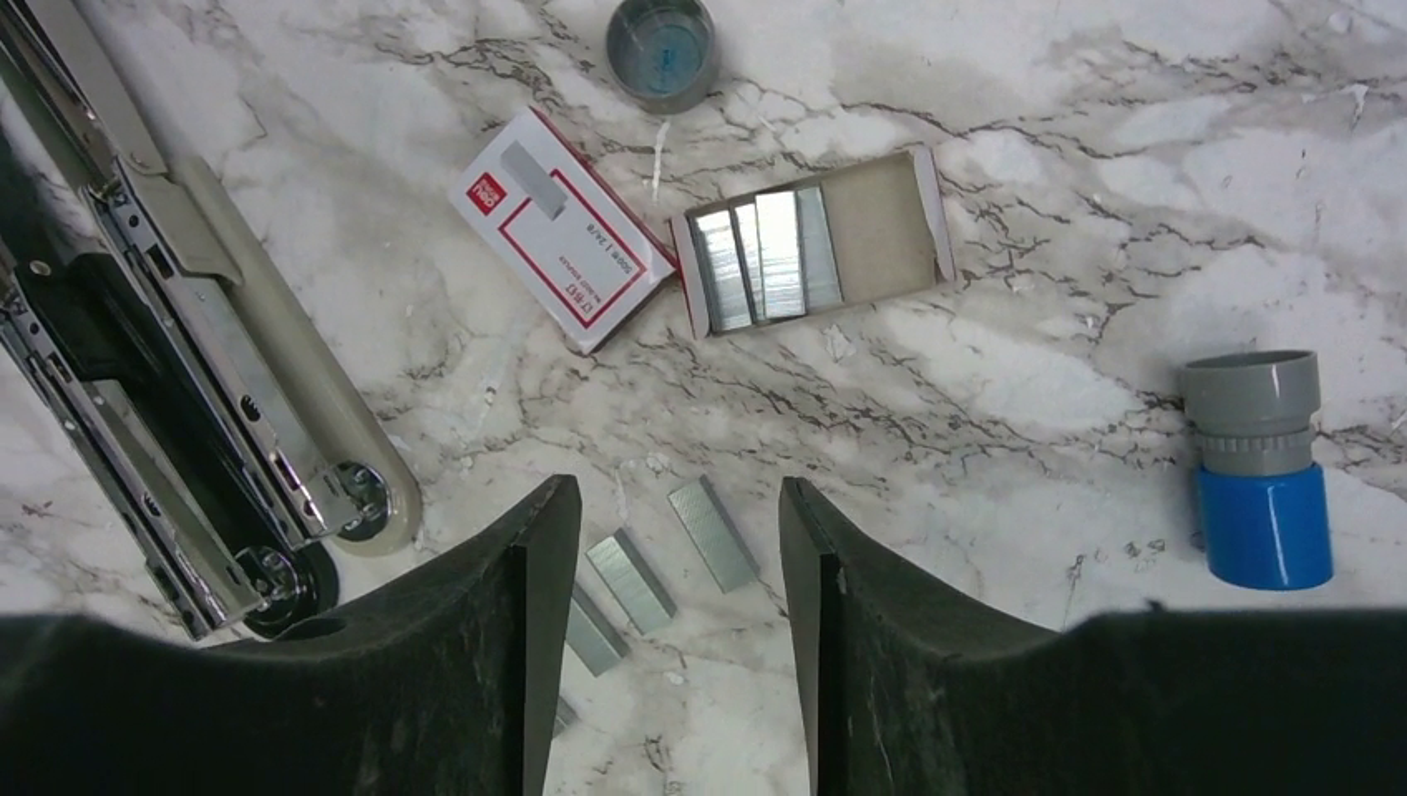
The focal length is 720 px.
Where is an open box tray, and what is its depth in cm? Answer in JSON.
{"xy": [812, 244], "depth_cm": 21.3}
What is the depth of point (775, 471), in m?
0.229
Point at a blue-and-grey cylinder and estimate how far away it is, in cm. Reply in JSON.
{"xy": [1256, 475], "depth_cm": 18.3}
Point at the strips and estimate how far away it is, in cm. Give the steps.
Location: (712, 531)
Endpoints: (685, 484), (744, 586)
Span in the image = sqrt((744 - 685)**2 + (586 - 484)**2) = 118 px
Real span ~ 3.8 cm
Depth = focal length * real span / span in the image = 720 * 3.8 / 118 = 23.2 cm
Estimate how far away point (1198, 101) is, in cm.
19.7
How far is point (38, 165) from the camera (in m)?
0.262
